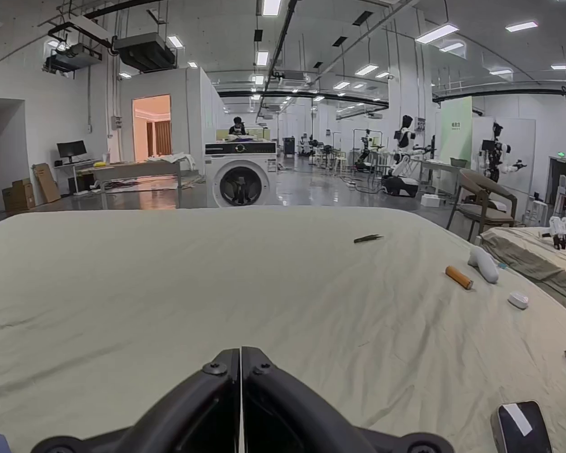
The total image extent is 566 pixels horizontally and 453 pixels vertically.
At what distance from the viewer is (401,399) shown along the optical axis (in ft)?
0.729

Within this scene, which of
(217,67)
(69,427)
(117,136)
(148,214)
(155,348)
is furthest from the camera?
(217,67)

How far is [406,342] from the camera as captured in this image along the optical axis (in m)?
0.311

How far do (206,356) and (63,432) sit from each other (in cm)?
19.4

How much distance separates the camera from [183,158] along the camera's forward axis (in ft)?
6.109

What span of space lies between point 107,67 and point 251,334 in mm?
7606

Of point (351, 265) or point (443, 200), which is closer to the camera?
point (351, 265)

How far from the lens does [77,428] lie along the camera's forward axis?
0.460 feet

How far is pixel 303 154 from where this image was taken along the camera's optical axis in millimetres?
7559

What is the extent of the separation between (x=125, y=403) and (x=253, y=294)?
0.857ft

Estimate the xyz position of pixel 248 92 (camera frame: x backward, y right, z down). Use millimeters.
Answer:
(-7008, -910, -4024)

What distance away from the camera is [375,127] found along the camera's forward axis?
24.720 ft

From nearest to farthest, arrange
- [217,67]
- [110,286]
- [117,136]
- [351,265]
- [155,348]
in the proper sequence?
[155,348] < [110,286] < [351,265] < [117,136] < [217,67]

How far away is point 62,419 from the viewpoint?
14.1 centimetres

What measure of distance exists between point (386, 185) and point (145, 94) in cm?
644.3

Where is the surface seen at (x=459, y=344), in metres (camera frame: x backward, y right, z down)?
(-0.296, 0.265, 0.164)

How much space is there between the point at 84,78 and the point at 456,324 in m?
7.986

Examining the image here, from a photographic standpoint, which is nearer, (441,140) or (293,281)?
(293,281)

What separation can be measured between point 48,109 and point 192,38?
5.052 metres

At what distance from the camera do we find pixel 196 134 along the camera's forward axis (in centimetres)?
639.9

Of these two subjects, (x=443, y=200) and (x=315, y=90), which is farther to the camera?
(x=315, y=90)

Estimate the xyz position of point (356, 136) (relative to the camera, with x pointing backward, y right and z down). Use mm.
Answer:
(-7519, 2333, -2772)

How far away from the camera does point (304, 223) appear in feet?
2.670
